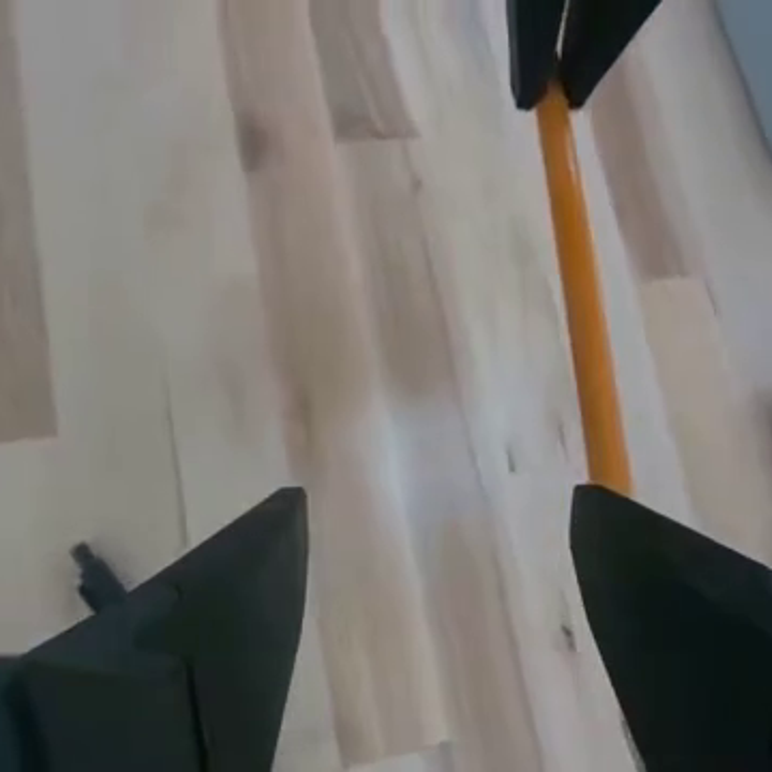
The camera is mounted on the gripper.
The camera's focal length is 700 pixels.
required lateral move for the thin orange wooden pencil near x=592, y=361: Right.
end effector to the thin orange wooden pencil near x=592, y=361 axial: 3 centimeters.
